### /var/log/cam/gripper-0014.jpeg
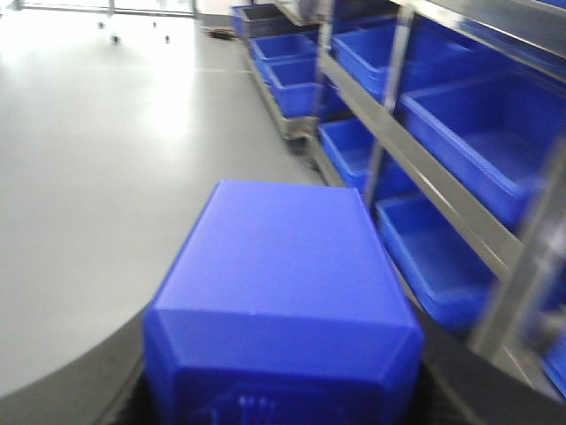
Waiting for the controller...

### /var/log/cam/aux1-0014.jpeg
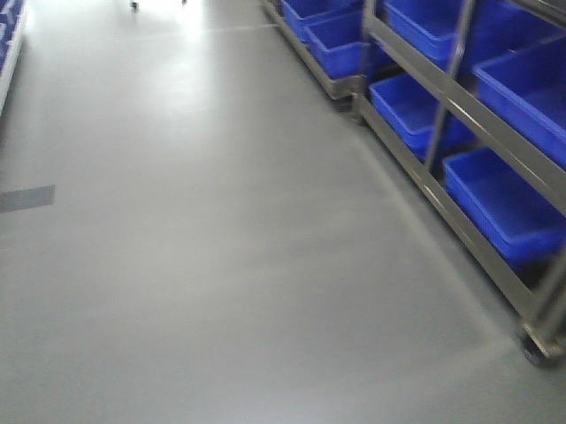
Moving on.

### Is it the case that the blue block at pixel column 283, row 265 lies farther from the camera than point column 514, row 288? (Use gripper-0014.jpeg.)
No.

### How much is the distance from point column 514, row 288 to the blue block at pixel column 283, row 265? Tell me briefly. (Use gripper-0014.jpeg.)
Estimated: 0.88 metres.

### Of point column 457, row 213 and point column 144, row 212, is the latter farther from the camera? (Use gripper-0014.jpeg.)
Yes.

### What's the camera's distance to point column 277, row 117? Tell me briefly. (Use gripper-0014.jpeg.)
About 2.28 metres from the camera.

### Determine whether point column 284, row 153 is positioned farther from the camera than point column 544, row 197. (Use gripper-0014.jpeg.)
Yes.

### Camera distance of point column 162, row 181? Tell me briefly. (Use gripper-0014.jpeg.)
About 2.02 metres.

